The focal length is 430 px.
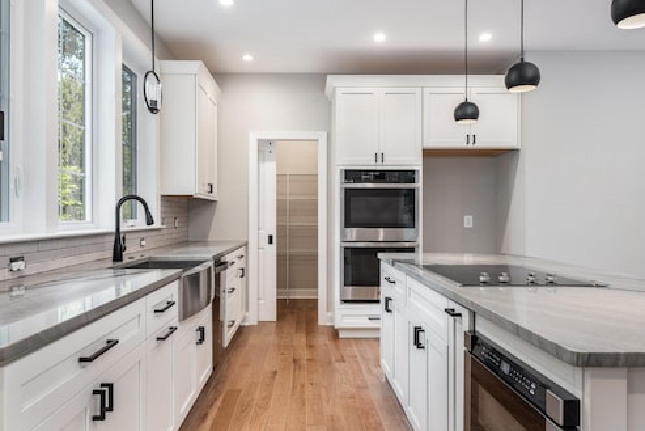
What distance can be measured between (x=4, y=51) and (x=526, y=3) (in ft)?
11.2

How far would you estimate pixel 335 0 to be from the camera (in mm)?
3174

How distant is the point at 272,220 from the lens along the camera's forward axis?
4.85 meters

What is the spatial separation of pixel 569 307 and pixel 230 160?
3.85m

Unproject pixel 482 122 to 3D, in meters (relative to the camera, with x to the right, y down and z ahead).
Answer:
(1.53, -0.89, 4.20)

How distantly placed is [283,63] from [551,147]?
9.06 feet

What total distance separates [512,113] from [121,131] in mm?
3508

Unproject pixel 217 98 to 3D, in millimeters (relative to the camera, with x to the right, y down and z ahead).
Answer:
(-1114, -1233, 4479)

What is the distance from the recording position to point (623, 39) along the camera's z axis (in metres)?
3.99

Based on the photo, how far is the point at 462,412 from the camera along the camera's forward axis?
1.57 metres

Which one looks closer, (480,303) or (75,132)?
(480,303)

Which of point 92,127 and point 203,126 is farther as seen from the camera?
point 203,126

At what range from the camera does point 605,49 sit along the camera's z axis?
4.19 m

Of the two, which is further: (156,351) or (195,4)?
(195,4)

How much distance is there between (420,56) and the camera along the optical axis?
4.35 meters

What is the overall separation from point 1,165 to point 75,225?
67 cm

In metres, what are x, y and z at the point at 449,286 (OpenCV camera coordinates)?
(0.50, 0.28, 1.72)

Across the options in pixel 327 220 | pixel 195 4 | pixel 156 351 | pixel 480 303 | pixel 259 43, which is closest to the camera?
pixel 480 303

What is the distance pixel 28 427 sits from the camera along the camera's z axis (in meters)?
0.95

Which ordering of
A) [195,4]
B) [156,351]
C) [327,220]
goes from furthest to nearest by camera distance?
1. [327,220]
2. [195,4]
3. [156,351]

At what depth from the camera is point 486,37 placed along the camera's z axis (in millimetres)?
3900

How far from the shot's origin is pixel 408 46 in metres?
4.09

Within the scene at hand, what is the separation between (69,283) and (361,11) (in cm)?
284
